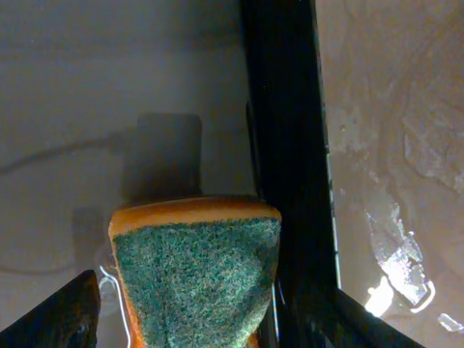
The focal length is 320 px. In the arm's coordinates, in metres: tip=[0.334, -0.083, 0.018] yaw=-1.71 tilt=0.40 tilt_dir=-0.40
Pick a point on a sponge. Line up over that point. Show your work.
Sponge: pixel (195, 245)
Going straight down, the gripper lands at: (196, 285)
Gap right in the image ~ -0.001 m
Gap up in the image ~ 0.015 m
Image right, in the arm's axes = (cos(yaw), sin(yaw)) = (cos(-1.71), sin(-1.71)) = (-0.139, -0.990)
Image up, in the arm's axes = (-sin(yaw), cos(yaw)) = (0.990, -0.139)
Move = gap right * image right + gap up * image up = -0.001 * (-0.139, -0.990) + 0.015 * (0.990, -0.139) = (0.015, -0.001) m
Target = tip + move = (0.334, -0.083) + (0.015, -0.001) = (0.349, -0.084) m
Length of the move = sqrt(0.015**2 + (-0.001)**2) = 0.015 m
Lined up already (within 0.02 m)? 0.015 < 0.02, so yes
